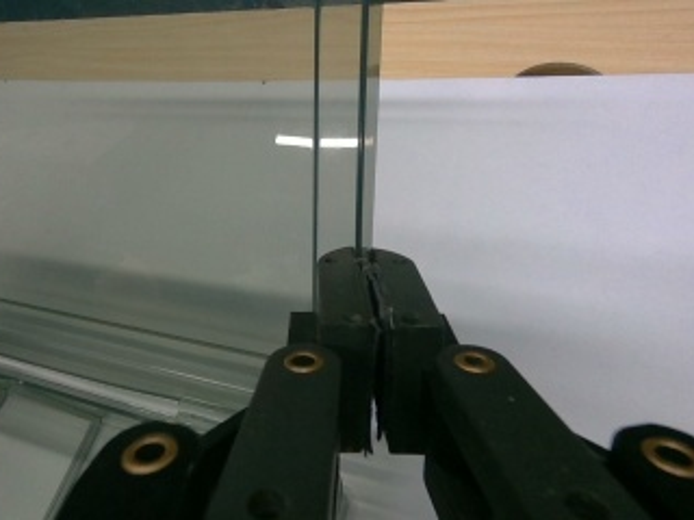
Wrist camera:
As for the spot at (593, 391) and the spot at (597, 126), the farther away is the spot at (597, 126).
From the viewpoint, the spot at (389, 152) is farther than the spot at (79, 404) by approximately 3.7 cm.
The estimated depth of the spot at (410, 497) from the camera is 13.8 cm.
